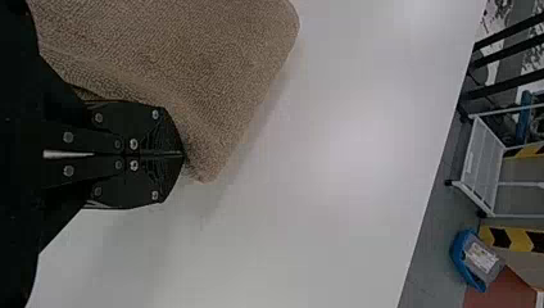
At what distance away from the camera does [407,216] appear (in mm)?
349

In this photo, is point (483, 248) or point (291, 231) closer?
point (291, 231)

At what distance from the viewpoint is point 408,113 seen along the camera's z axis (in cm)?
37.9

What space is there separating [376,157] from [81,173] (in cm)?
30.3

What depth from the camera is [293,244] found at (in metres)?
0.269

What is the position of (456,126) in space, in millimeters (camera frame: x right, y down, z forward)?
(1227, -180, 1886)

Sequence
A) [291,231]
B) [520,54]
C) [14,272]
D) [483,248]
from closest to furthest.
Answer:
[14,272]
[291,231]
[483,248]
[520,54]

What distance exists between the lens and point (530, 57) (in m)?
2.622

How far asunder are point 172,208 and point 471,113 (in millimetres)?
2291

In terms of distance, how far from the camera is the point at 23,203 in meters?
0.088

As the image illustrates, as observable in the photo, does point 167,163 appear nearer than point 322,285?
Yes

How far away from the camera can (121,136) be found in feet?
0.452

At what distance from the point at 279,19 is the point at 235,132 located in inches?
4.31

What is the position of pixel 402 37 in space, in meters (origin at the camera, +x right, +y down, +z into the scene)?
(0.181, -0.165, 0.397)

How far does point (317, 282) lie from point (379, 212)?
113mm

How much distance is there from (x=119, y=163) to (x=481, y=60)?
256.6cm

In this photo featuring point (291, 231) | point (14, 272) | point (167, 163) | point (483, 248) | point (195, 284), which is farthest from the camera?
point (483, 248)

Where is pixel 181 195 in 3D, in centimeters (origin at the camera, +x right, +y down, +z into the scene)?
(-7.7, 3.5, 22.8)

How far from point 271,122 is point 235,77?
0.218ft

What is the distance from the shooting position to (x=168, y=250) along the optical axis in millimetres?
217

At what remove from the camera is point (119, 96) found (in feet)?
0.607

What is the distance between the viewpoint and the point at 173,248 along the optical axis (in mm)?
219
